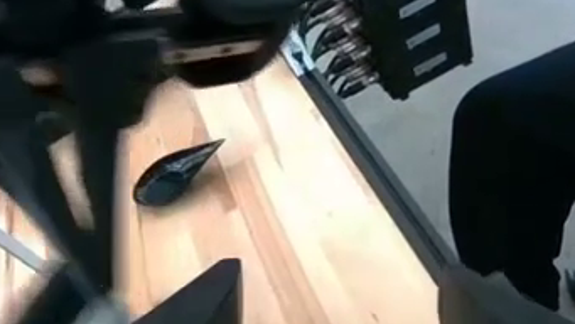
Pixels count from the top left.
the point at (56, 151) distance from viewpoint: 17.4 centimetres.
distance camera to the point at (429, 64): 69.4 centimetres.
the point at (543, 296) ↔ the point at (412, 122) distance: 72.9 centimetres.
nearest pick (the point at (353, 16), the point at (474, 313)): The point at (474, 313).
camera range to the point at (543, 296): 91.0 centimetres.
